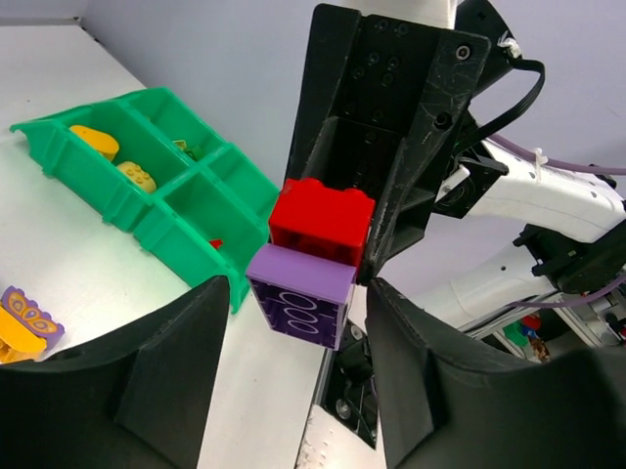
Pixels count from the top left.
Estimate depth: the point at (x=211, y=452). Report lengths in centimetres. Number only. 40
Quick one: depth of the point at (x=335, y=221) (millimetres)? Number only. 119
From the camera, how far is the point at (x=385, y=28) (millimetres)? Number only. 179
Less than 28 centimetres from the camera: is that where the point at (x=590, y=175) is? nope
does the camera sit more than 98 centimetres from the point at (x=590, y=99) nope
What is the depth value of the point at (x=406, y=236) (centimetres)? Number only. 19
